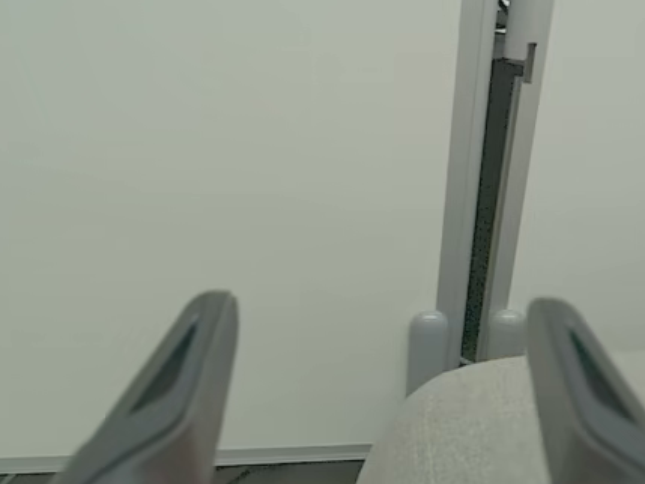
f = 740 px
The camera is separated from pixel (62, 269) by 0.687 m.
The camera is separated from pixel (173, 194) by 0.663 m.
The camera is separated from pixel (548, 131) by 0.652 m.
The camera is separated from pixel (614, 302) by 0.726 m.
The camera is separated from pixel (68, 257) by 0.683 m.
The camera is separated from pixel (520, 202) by 0.679 m.
